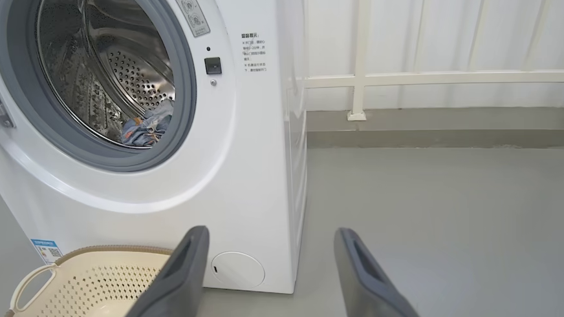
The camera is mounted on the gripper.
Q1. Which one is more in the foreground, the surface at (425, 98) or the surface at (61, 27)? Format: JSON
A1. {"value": "surface at (61, 27)"}

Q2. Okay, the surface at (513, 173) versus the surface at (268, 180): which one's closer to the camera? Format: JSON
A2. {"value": "surface at (268, 180)"}

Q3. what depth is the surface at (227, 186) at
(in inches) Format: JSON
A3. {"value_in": 19.9}

